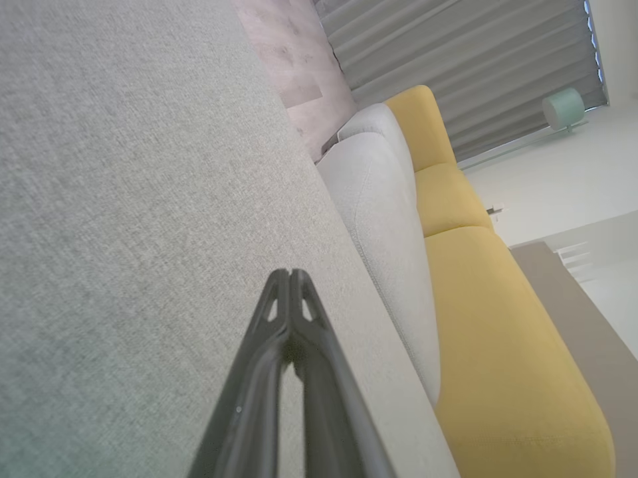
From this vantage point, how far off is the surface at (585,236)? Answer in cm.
178.6 cm
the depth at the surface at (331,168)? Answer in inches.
40.2 in
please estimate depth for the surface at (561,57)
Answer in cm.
307.1 cm
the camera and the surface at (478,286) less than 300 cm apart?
Yes
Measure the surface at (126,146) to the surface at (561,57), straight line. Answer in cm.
401.1 cm
